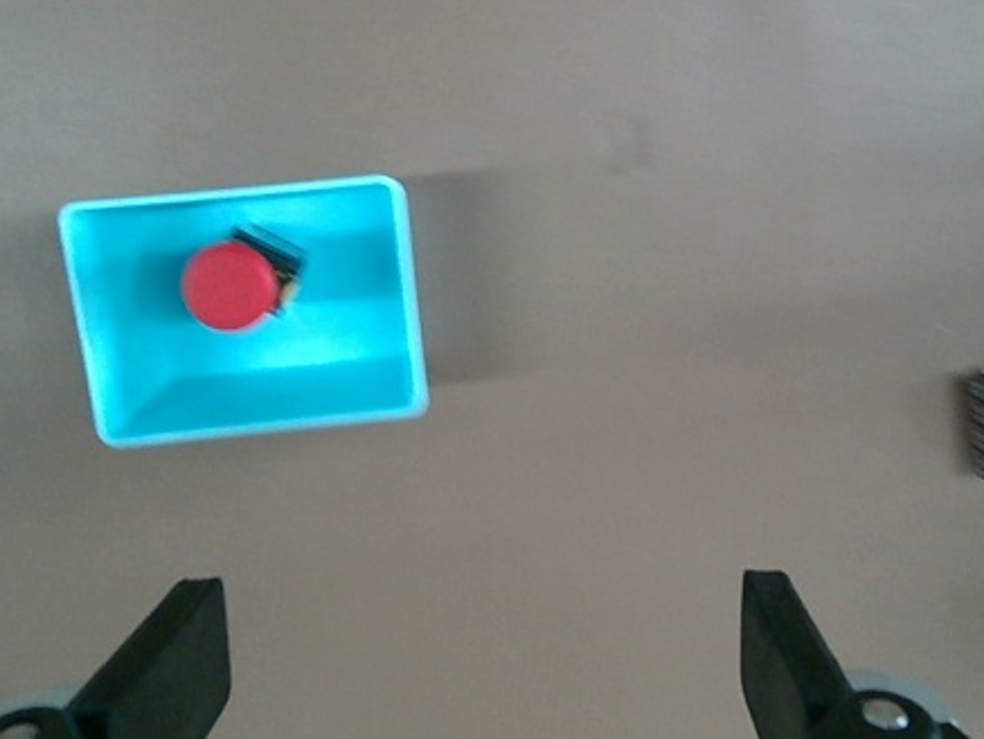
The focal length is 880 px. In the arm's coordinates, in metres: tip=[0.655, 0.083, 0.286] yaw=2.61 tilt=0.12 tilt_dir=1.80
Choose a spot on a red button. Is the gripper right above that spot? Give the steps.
Red button: at (230, 280)
Where the gripper would land: (479, 286)
Gap right in the image ≈ -0.099 m
Gap up in the image ≈ 0.026 m
Image right, in the arm's axes = (cos(yaw), sin(yaw)) = (cos(2.61), sin(2.61)) = (-0.862, 0.507)
Image up, in the arm's axes = (-sin(yaw), cos(yaw)) = (-0.507, -0.862)
Move = gap right · image right + gap up · image up = -0.099 · (-0.862, 0.507) + 0.026 · (-0.507, -0.862) = (0.072, -0.073) m
New position = tip + move = (0.655, 0.083) + (0.072, -0.073) = (0.727, 0.010) m
Length of the move = √(0.072² + (-0.073)²) = 0.103 m
Lined up (within 0.02 m)? 0.103 ≥ 0.02, so no
